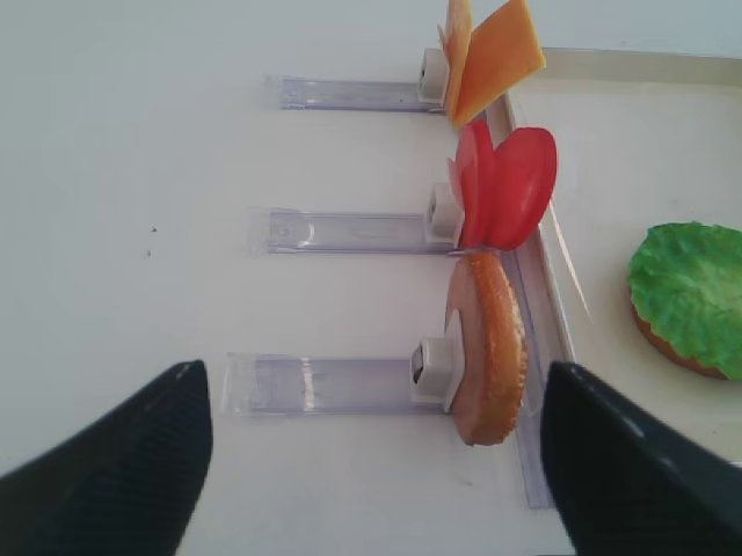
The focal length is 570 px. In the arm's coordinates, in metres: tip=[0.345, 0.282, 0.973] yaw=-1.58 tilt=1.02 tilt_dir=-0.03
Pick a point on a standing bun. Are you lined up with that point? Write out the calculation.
Standing bun: pixel (487, 348)
Spot straight below the gripper: (362, 555)
Offset right in the image ≈ 0.052 m
Offset up in the image ≈ 0.065 m
Image right, in the arm's axes = (cos(yaw), sin(yaw)) = (cos(-1.58), sin(-1.58)) = (-0.009, -1.000)
Image up, in the arm's axes = (-sin(yaw), cos(yaw)) = (1.000, -0.009)
Move = offset right * image right + offset up * image up = 0.052 * (-0.009, -1.000) + 0.065 * (1.000, -0.009) = (0.065, -0.053) m
Target = tip + move = (0.345, 0.282) + (0.065, -0.053) = (0.410, 0.229) m
Length of the move = sqrt(0.065^2 + (-0.053)^2) = 0.084 m
Lined up (within 0.02 m)? 0.084 >= 0.02, so no
